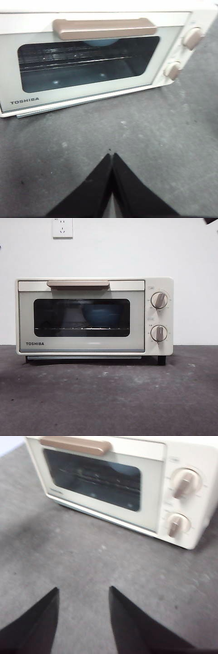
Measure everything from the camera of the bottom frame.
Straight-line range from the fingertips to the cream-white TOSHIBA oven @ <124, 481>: 0.27 m.
